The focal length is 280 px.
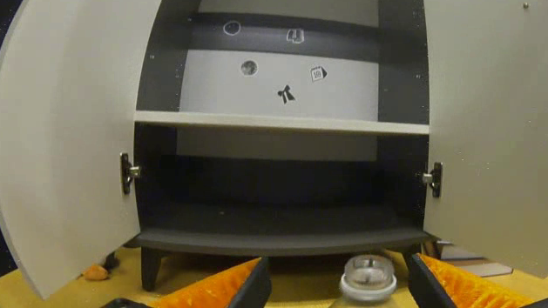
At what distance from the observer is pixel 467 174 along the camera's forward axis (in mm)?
295

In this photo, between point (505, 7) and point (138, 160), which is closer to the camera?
point (505, 7)

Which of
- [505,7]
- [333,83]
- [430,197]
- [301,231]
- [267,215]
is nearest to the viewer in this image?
[505,7]

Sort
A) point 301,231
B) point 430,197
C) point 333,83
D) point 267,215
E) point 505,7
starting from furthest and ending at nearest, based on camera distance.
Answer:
1. point 333,83
2. point 267,215
3. point 301,231
4. point 430,197
5. point 505,7

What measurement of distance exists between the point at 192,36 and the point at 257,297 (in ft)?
2.133

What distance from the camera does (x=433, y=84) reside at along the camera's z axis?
1.242ft

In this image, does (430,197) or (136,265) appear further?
(136,265)

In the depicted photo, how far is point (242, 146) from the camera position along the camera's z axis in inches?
23.72

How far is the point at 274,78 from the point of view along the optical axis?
0.630 metres

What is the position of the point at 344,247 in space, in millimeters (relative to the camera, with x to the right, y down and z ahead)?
(96, 156, 375)

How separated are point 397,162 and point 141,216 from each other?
465 mm

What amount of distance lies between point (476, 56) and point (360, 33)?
42.9 centimetres

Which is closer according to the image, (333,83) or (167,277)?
(167,277)

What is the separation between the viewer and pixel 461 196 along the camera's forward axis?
0.999 ft

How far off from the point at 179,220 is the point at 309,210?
0.258m

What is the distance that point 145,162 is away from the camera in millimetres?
415

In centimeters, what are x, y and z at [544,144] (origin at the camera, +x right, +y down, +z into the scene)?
(25.5, -0.5, 17.2)

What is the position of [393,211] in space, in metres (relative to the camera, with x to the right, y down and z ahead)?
(0.230, 0.134, 0.503)

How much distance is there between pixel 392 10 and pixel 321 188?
51.4cm

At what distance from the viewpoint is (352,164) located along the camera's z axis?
2.041 ft

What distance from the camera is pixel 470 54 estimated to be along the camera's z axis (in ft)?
0.920

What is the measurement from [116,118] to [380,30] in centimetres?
63.8

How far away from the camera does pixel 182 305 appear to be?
10.1 cm
